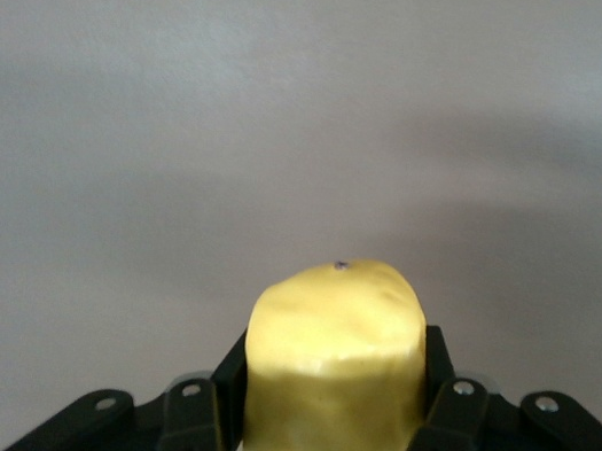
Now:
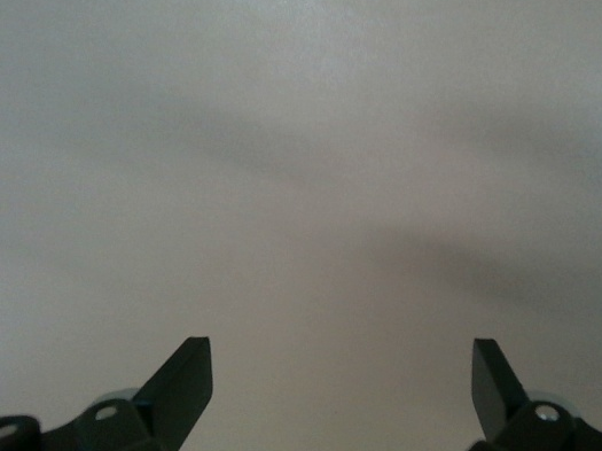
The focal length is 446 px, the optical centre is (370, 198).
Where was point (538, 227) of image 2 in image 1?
[458, 150]
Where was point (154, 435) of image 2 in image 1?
on the gripper
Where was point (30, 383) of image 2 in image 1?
out of view
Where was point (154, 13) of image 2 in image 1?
[17, 14]
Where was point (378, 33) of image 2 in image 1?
out of view
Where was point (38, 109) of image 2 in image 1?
out of view
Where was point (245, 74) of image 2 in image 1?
[128, 58]
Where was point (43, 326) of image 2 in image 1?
out of view
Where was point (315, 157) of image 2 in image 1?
[219, 130]
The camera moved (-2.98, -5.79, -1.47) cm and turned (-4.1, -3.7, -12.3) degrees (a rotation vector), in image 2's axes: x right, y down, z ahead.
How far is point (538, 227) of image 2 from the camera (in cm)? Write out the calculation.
Same point in image 1: (458, 150)
Lens distortion: small
Corrected for the turn = (458, 150) rotated by (4.1, 3.7, 12.3) degrees = (501, 140)
Parallax in y = 140 − 227 = -87 px
Pixels from centre = 140 − 198 = -58 px
Depth = (focal length × move down − pixels from centre × move ahead) / parallax = (446 × (-5.79) − (-58) × (-1.47)) / (-87) = (-2582.34 − 85.26) / (-87) = -2667.6 / (-87) = 30.7 cm
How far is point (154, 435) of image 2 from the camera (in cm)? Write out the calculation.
Same point in image 1: it moves with the camera, so can't triangulate
Estimated depth ≈ 11.3 cm
